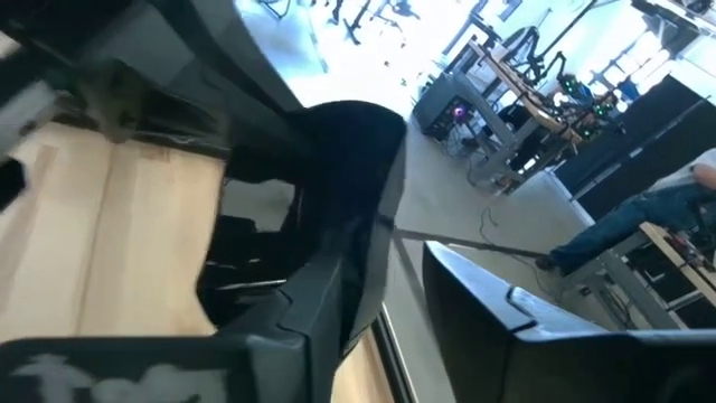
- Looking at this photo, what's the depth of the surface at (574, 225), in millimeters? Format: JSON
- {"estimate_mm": 4270}
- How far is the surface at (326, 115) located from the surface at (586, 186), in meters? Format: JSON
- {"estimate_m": 5.257}
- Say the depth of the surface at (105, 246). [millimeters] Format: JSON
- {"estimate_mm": 400}
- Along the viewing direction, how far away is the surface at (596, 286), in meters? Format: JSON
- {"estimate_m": 2.809}
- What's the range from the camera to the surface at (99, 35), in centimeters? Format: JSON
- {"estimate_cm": 10.7}
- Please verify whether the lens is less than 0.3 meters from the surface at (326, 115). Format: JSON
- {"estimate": true}
